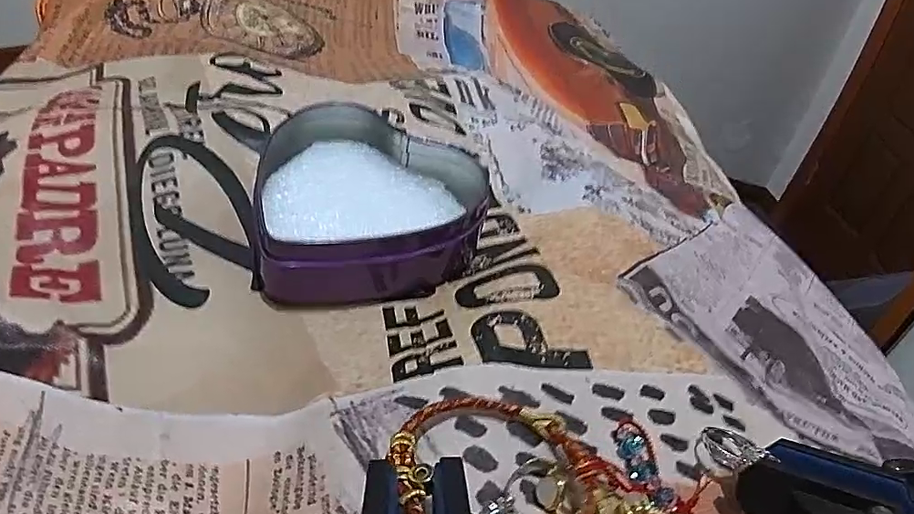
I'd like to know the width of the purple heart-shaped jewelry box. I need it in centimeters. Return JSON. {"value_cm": 9.8}
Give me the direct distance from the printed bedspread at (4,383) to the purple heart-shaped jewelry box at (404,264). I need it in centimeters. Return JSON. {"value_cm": 15.3}
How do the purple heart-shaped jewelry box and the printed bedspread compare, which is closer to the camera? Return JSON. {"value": "printed bedspread"}
